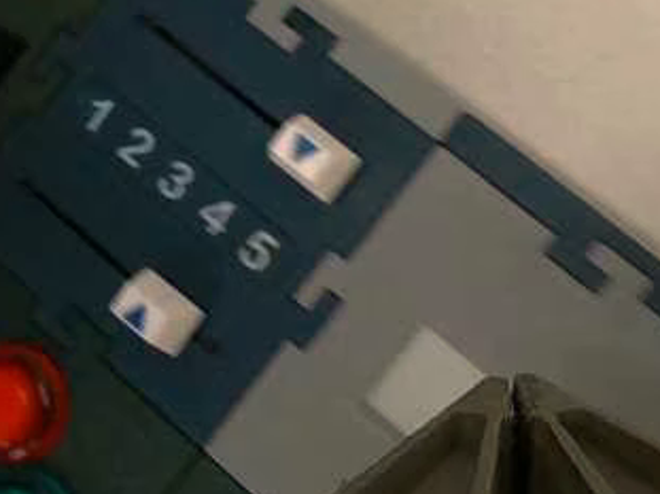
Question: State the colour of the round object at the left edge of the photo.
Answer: Bright red-orange.

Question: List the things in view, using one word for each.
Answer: sliders, numbers, panels, button, gripper, table

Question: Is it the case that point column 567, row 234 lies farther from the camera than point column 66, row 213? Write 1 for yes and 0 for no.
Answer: 0

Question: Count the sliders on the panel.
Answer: There are two sliders.

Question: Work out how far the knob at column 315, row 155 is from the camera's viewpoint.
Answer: Approx. 218 mm.

